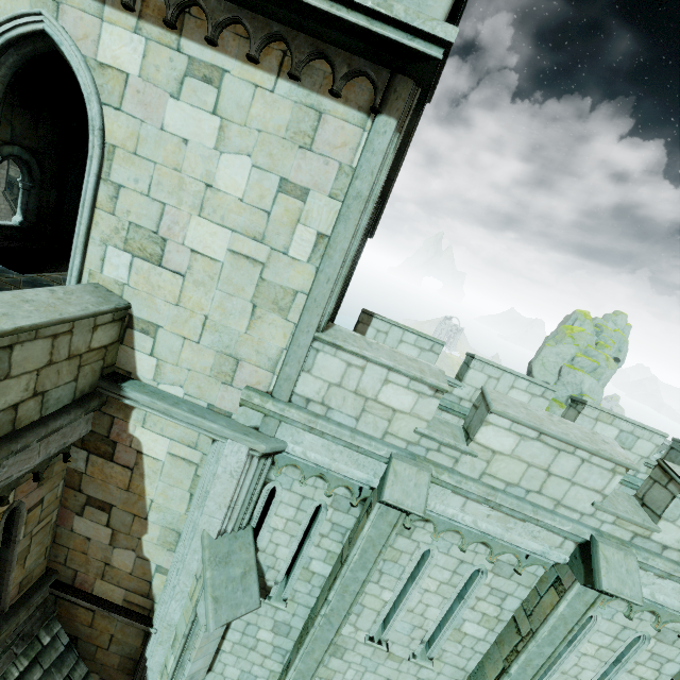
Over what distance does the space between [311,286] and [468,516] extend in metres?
4.54

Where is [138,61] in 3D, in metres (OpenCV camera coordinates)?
(-2.64, -3.66, 4.46)

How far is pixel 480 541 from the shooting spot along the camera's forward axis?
19.4 ft

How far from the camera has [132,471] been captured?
19.8 ft

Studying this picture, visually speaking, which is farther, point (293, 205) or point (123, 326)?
point (123, 326)

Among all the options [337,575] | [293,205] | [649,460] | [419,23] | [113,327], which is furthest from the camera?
[649,460]

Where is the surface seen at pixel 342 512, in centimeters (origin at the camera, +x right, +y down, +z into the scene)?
(5, 309, 609)

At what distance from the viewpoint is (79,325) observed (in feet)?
14.6

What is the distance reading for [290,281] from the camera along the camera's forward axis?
4.98 metres

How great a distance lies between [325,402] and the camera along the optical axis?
538 centimetres

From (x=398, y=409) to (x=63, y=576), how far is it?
758cm

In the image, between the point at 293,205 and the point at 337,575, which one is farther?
the point at 337,575

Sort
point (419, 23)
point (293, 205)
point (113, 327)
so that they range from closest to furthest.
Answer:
point (419, 23) → point (293, 205) → point (113, 327)

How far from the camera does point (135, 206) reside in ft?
16.1

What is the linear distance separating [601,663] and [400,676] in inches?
150

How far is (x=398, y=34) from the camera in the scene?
3.58 metres

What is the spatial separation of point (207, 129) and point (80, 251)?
2.62 meters

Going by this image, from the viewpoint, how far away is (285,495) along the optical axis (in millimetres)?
6117

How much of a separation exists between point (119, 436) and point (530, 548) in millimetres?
7213

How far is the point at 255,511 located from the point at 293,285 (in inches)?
167

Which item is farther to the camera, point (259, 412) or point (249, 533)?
point (249, 533)

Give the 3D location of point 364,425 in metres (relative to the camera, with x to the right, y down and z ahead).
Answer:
(0.40, 1.37, 5.43)

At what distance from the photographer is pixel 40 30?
4.46 meters
